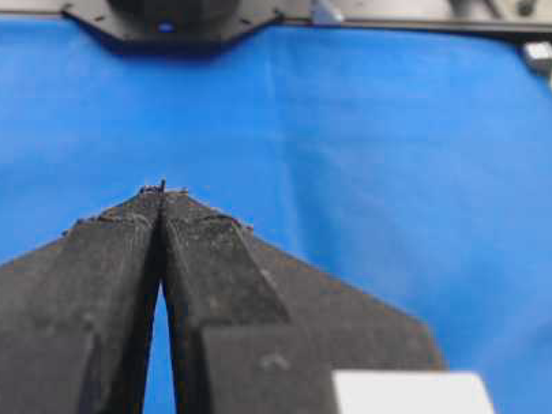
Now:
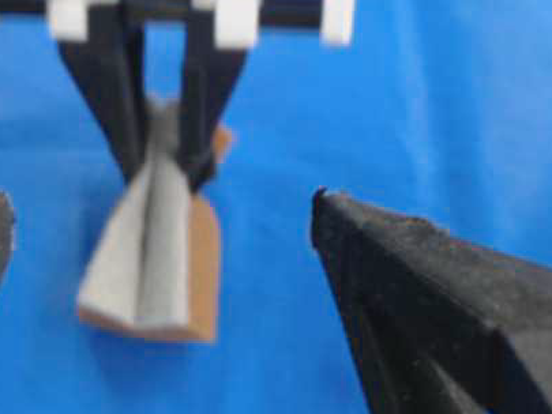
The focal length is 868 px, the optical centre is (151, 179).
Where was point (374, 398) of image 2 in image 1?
on the gripper
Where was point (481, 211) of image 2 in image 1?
hidden
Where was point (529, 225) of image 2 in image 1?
hidden
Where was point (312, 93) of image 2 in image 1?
hidden
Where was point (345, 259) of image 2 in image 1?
on the gripper
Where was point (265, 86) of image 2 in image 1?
hidden
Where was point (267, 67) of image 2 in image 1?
hidden
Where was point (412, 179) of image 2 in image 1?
hidden
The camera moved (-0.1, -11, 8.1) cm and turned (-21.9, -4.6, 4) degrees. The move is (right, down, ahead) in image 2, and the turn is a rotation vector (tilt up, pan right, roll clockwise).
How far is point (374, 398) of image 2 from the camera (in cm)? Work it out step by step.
In image 1: it moves with the camera, so can't triangulate
Estimated depth ≈ 13.5 cm
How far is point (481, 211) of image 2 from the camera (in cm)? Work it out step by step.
In image 1: hidden, so can't triangulate
Estimated depth ≈ 38.4 cm
